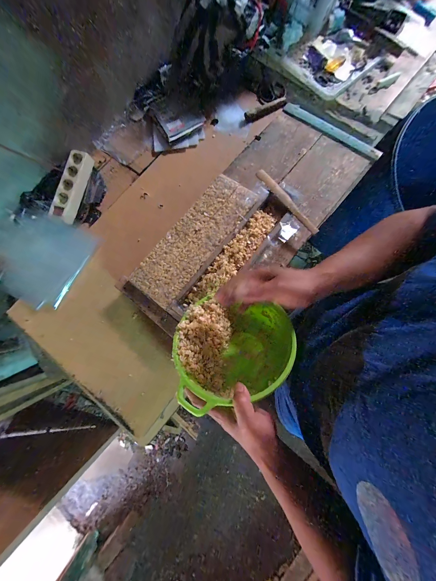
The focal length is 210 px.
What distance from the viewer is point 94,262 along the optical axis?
0.647 m

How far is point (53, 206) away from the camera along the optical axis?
62.0 cm

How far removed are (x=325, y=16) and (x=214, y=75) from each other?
0.397 m

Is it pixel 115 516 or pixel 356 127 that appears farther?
pixel 115 516

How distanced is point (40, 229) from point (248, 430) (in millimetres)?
739

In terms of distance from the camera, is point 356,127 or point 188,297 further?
point 356,127

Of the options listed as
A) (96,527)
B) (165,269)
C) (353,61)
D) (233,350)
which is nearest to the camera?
(233,350)

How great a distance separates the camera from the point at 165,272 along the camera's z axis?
1.668 ft

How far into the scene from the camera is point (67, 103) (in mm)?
605

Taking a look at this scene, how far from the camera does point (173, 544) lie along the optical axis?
1.311 metres

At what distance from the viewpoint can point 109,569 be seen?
1.145 m

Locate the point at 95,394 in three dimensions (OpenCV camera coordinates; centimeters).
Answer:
(-31.1, 26.4, 53.3)

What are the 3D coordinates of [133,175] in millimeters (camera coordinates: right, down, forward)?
(-273, -372, 677)

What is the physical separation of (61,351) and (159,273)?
0.335 meters

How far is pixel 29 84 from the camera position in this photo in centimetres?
53.3

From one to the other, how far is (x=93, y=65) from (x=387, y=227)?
88.9 cm

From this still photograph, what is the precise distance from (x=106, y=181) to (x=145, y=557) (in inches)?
78.98

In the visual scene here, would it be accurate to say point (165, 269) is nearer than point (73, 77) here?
Yes

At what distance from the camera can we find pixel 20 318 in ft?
1.871

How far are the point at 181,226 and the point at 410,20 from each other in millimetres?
1038

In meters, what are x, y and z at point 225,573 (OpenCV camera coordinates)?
(0.044, 1.581, 1.172)

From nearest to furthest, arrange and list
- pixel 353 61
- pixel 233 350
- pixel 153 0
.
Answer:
pixel 233 350
pixel 153 0
pixel 353 61

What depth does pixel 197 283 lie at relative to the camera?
20.23 inches
